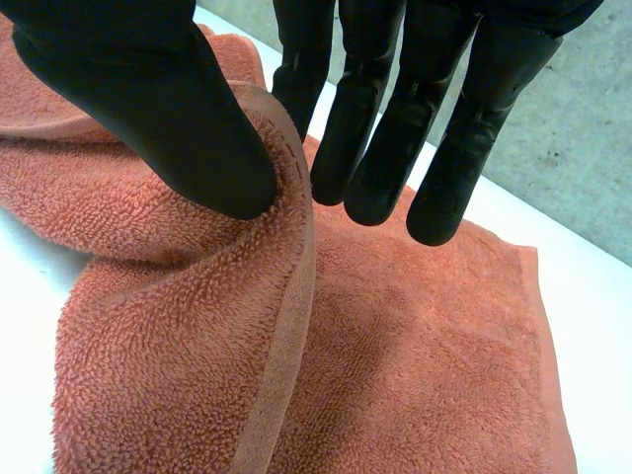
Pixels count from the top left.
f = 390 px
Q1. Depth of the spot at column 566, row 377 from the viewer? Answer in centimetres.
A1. 34.3 centimetres from the camera.

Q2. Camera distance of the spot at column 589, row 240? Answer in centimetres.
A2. 54.8 centimetres.

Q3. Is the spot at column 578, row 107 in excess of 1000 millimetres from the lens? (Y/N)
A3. N

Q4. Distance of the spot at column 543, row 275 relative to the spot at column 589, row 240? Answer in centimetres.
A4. Close to 16.0 centimetres.

